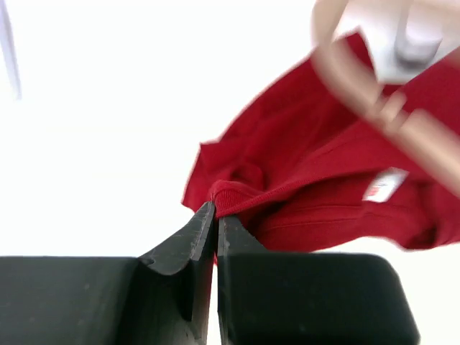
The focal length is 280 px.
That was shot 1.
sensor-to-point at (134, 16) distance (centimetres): 32
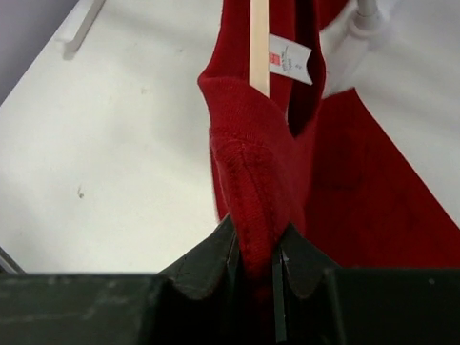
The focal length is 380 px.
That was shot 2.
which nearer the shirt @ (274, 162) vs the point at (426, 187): shirt @ (274, 162)
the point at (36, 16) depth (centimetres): 73
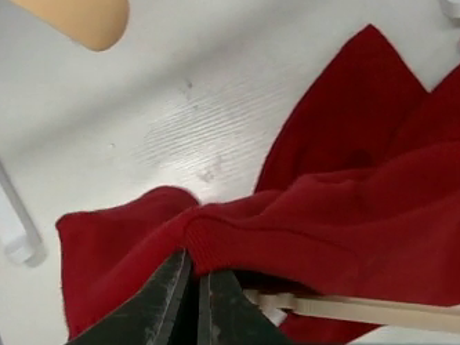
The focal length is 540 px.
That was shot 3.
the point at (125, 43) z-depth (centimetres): 54
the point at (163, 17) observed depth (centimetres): 53
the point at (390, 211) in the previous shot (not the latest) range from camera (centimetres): 40
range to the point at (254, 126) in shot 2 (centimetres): 11
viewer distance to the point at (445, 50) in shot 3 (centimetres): 47
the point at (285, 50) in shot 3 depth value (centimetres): 50
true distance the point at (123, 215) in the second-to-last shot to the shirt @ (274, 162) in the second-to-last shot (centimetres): 47
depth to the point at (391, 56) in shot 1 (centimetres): 27
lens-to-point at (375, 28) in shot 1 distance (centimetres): 27
